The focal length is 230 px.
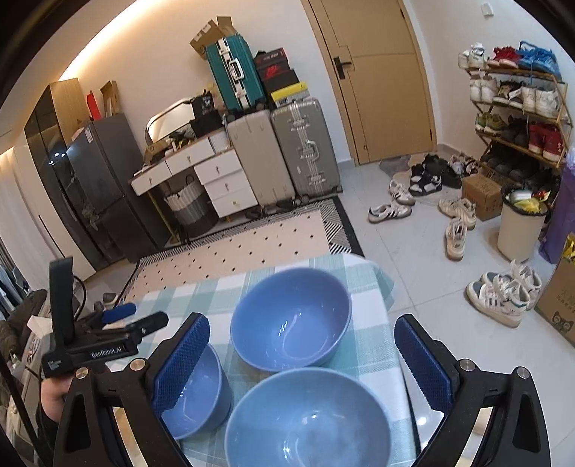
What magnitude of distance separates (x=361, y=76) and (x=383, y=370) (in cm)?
254.4

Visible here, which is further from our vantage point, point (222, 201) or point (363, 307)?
point (222, 201)

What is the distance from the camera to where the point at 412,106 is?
205.3 centimetres

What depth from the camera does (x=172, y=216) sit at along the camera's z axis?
2257 mm

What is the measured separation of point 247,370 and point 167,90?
8.065 ft

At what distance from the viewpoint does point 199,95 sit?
1.523 metres

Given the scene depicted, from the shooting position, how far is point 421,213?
135.0cm

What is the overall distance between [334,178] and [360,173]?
47.1cm

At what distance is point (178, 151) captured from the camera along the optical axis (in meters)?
1.689

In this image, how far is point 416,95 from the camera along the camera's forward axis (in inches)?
77.58

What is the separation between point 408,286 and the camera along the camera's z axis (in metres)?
0.949

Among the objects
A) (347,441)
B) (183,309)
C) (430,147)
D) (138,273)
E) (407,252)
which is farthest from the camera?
(430,147)

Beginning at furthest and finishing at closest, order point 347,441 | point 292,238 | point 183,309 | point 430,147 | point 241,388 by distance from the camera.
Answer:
point 430,147, point 292,238, point 183,309, point 241,388, point 347,441

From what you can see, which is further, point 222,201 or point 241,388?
point 222,201

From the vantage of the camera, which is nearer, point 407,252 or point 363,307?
point 363,307

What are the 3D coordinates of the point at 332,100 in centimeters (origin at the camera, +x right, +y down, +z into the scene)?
(43.2, -137.5, 206.1)

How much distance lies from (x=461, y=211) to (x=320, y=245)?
36.40 inches

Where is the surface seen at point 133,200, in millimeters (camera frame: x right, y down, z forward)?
(-1536, -358, 1906)

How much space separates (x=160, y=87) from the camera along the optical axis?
170.8cm

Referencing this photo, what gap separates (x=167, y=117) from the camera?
72.13 inches

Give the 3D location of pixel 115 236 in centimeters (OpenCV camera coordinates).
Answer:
(-195.2, -1.3, 208.5)

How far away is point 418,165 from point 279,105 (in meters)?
1.254

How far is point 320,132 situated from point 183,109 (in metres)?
1.303
